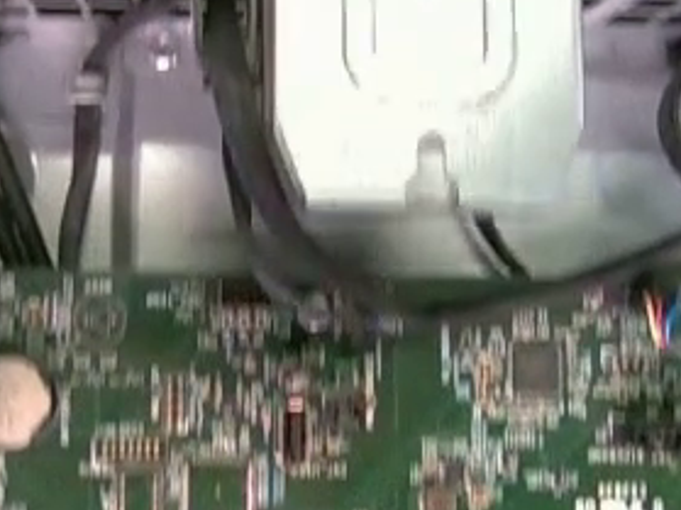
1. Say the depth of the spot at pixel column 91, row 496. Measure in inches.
8.7 inches
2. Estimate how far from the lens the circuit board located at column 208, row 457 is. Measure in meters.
0.226 meters
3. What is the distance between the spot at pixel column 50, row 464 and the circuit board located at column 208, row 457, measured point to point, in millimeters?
37 millimeters
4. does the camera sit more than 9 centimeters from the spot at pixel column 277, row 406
Yes
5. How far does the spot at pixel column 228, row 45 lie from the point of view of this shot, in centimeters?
16.3 centimeters
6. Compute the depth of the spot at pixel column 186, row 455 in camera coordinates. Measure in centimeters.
22.6 centimeters
